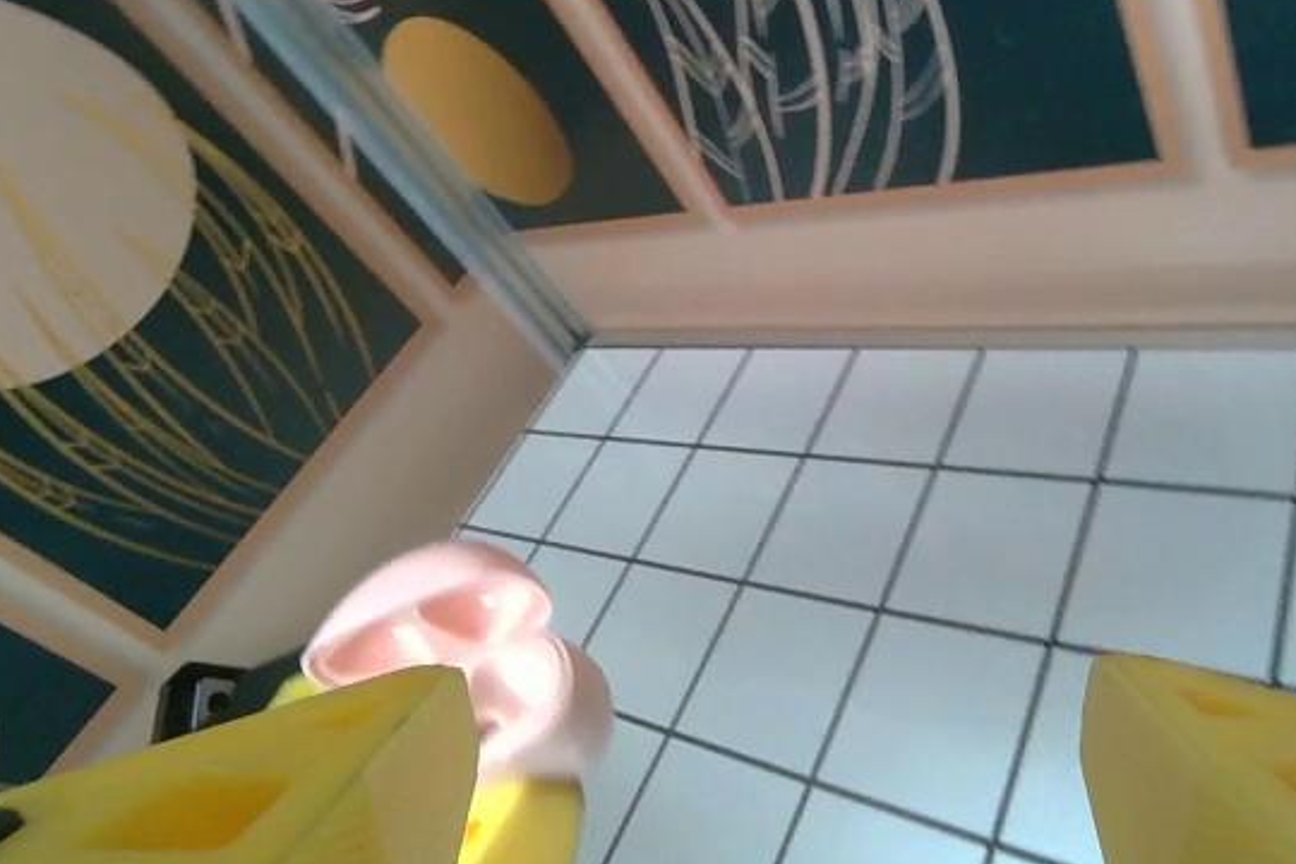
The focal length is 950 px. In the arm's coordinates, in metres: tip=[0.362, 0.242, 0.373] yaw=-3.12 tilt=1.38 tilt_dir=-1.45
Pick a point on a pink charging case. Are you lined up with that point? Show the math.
Pink charging case: at (459, 603)
Spot straight below the gripper: below the image
Error right in the image ≈ -0.077 m
Error up in the image ≈ 0.057 m
Image right, in the arm's axes = (cos(yaw), sin(yaw)) = (cos(-3.12), sin(-3.12)) = (-1.000, -0.022)
Image up, in the arm's axes = (-sin(yaw), cos(yaw)) = (0.022, -1.000)
Move = error right * image right + error up * image up = -0.077 * (-1.000, -0.022) + 0.057 * (0.022, -1.000) = (0.078, -0.055) m
Goal = tip + move = (0.362, 0.242) + (0.078, -0.055) = (0.440, 0.187) m
Distance to move = sqrt(0.078^2 + (-0.055)^2) = 0.095 m
Lined up (within 0.02 m)? 0.095 >= 0.02, so no
